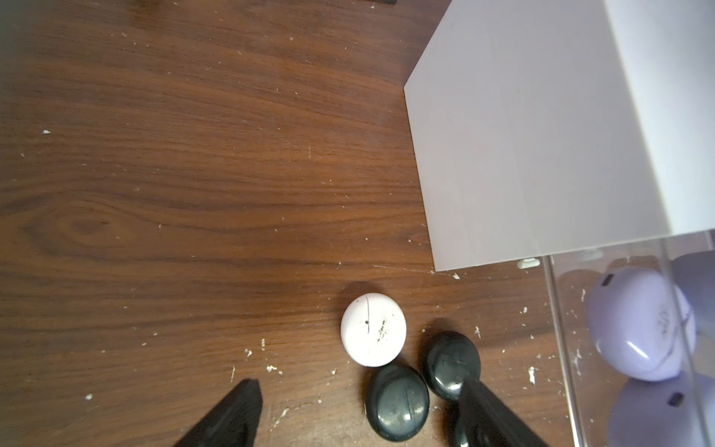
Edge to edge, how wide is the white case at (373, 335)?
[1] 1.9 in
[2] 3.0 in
[1]

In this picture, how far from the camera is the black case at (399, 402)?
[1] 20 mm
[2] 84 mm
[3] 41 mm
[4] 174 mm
[4]

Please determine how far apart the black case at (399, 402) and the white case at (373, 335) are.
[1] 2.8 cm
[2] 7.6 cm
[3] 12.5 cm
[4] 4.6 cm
[4]

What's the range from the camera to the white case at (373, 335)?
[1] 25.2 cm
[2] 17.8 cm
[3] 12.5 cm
[2]

